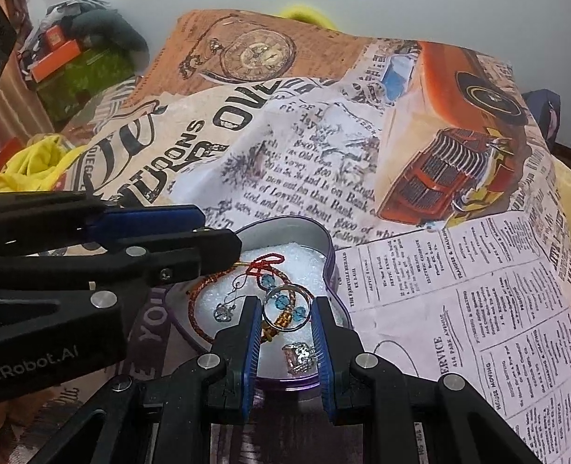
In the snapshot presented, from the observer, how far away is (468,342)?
133mm

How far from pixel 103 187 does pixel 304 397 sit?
25.2cm

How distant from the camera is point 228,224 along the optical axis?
0.215 meters

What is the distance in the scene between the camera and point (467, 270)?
0.162 m

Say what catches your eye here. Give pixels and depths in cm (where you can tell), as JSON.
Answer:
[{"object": "orange vintage car", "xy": [431, 174], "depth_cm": 21.7}, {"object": "knotted red string", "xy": [265, 265]}]

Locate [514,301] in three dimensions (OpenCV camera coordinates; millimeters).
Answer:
(148, 45, 139)

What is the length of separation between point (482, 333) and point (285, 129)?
22.0 centimetres

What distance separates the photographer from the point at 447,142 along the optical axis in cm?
24.1

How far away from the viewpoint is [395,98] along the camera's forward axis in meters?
0.388

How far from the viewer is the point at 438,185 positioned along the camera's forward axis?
8.44 inches

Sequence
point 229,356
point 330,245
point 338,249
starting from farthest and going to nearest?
point 338,249 → point 330,245 → point 229,356

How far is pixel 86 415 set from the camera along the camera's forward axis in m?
0.049

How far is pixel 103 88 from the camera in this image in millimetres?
1211

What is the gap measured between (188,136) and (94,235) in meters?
0.198

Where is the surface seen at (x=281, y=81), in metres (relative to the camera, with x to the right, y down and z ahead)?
(-0.004, -0.168, 0.292)

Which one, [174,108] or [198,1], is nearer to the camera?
[174,108]

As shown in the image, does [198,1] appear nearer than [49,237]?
No

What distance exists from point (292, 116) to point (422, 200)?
133mm
